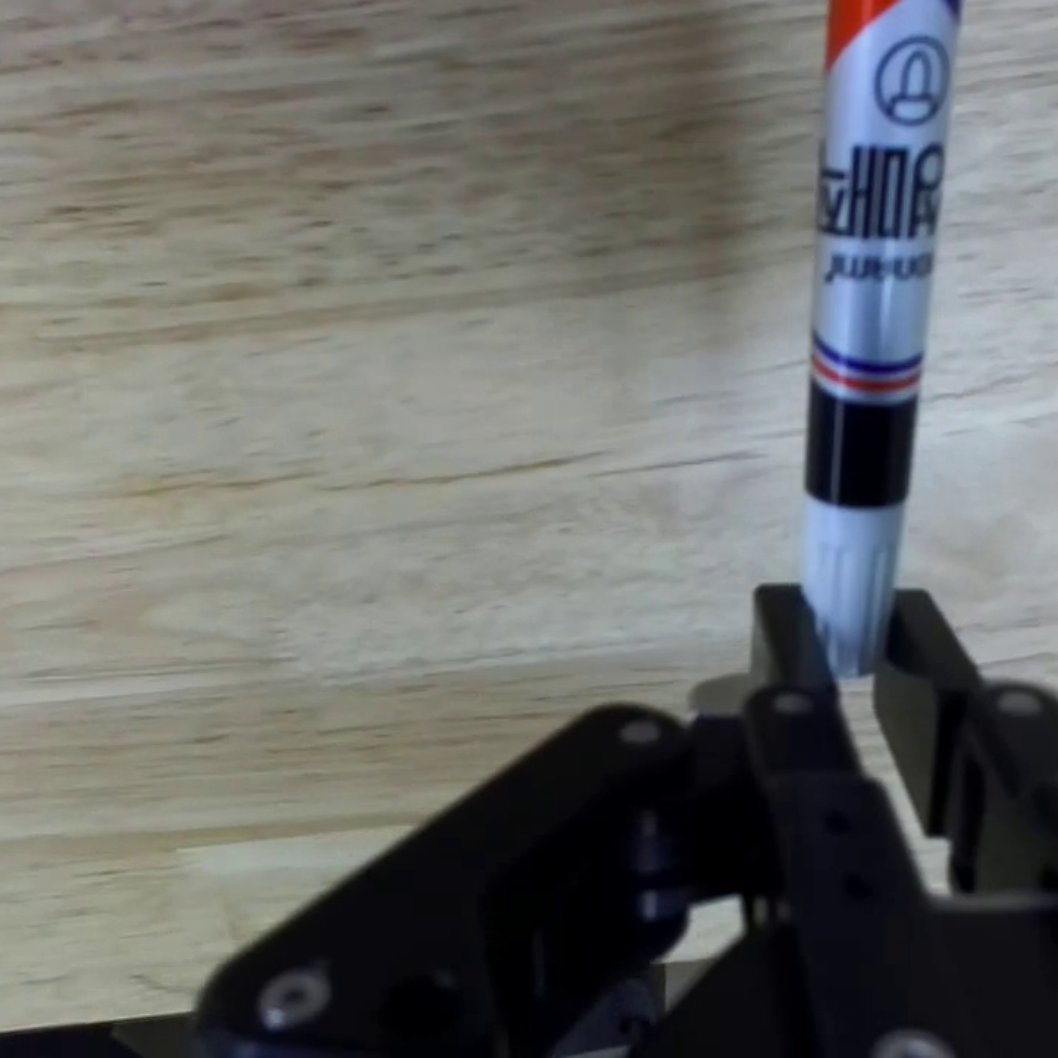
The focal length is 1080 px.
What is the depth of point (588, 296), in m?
0.23
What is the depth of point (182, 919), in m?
0.32
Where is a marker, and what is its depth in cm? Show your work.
Pixel: (875, 394)
Opposite edges: (813, 329), (924, 340)
Apparent size = sqrt((924 - 813)^2 + (340 - 329)^2) = 112 px
True size: about 1.4 cm
Distance from the camera = focal length * true size / apparent size = 1080 * 1.4 / 112 = 13.5 cm
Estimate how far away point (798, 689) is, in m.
0.13
